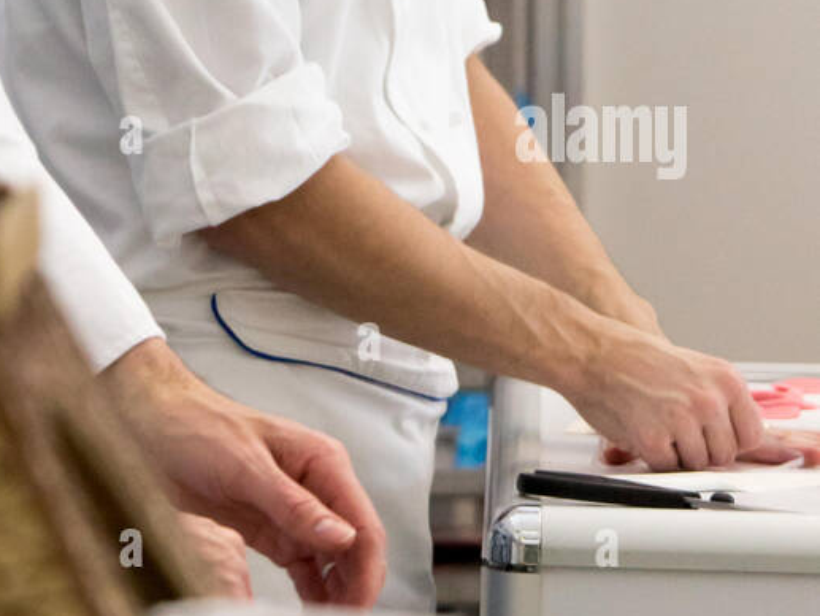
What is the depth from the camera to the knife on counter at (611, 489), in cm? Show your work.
Edge pixels: (518, 481), (732, 501)
True size across the line of sight ≈ 13.4 cm
Size in the image = √((732 - 518)² + (501 - 481)²) = 215 px
Focal length ≈ 5700 px
Depth = focal length × true size / size in the image = 5700 × 13.4 / 215 = 355.3 cm
